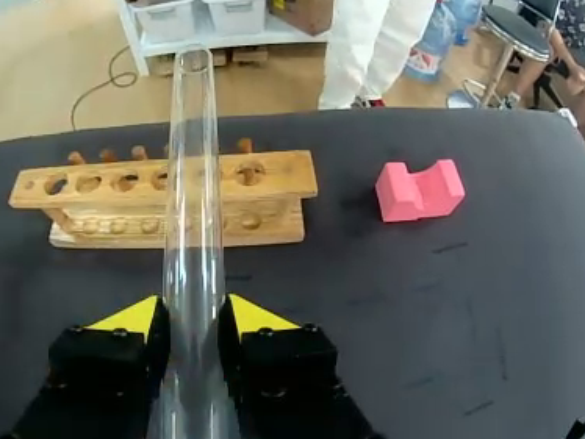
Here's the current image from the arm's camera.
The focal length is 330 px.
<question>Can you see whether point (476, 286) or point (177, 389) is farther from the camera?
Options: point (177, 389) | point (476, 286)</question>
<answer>point (476, 286)</answer>
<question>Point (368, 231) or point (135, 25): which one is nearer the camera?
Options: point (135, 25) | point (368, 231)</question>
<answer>point (368, 231)</answer>
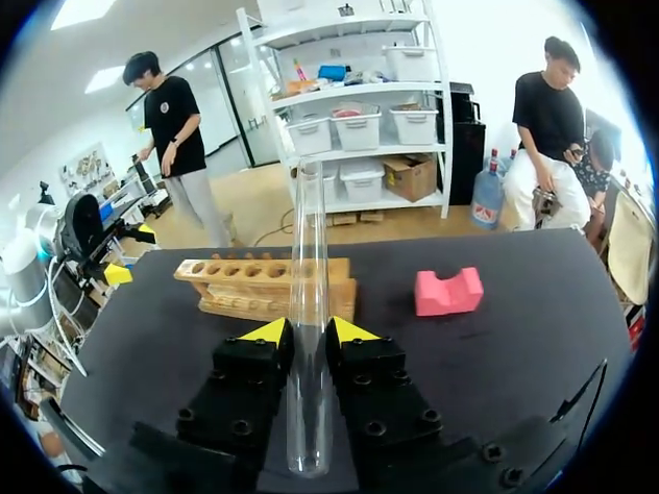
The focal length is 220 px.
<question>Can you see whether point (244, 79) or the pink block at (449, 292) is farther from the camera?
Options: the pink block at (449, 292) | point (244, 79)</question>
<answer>point (244, 79)</answer>
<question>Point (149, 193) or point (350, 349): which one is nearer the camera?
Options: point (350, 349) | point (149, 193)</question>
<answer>point (350, 349)</answer>
